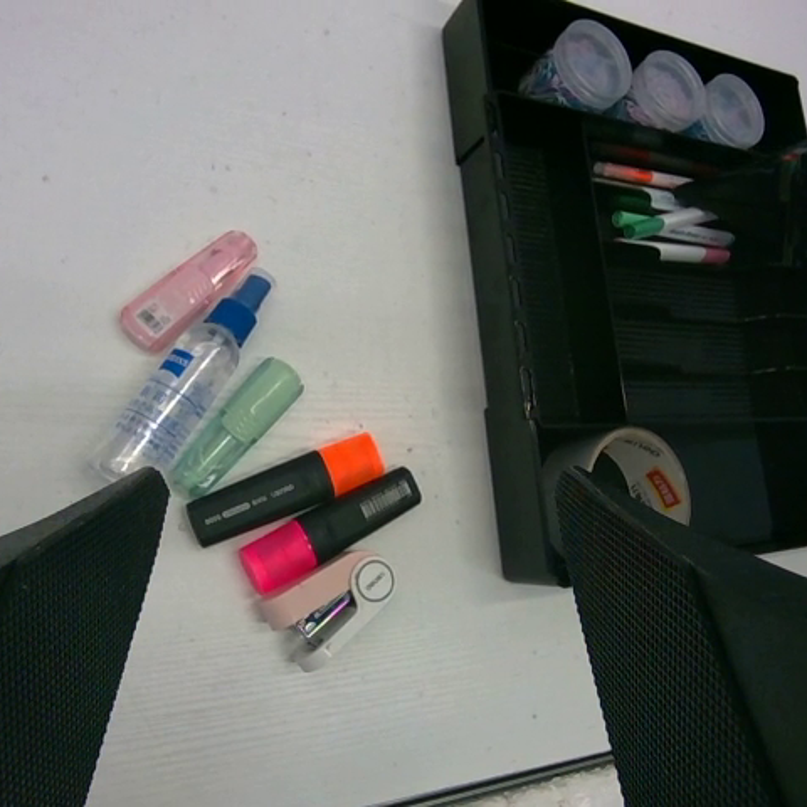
(1) is the blue-capped bottle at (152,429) more right than the gripper fingers
Solution: no
(2) How far ahead along the tool axis is the blue-capped bottle from the TCP, in centimetres?
Solution: ~11.4 cm
